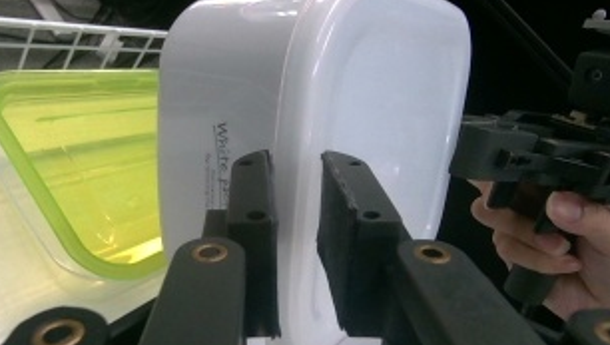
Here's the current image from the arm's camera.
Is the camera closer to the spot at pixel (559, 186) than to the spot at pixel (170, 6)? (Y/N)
Y
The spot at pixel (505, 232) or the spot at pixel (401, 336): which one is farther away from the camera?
the spot at pixel (505, 232)
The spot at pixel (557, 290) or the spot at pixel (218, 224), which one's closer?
the spot at pixel (218, 224)
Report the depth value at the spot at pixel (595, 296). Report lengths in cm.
approximately 27.7 cm
